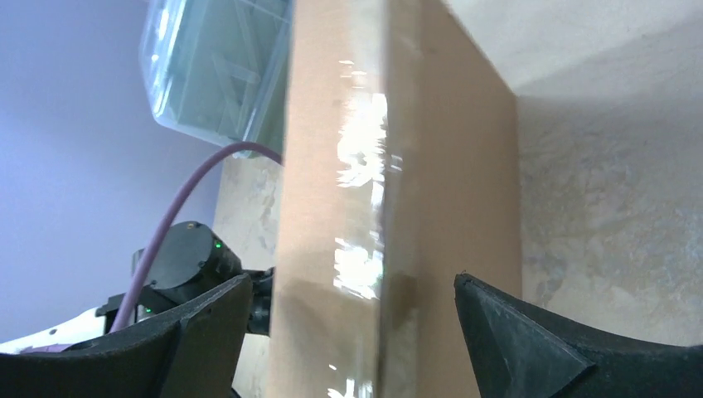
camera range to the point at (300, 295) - 15.3 cm
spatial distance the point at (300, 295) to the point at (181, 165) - 78.0 cm
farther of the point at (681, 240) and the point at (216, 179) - The point at (216, 179)
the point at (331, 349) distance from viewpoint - 13.8 cm
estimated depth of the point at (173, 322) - 8.6 cm
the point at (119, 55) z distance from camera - 74.7 cm
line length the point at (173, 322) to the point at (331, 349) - 6.8 cm
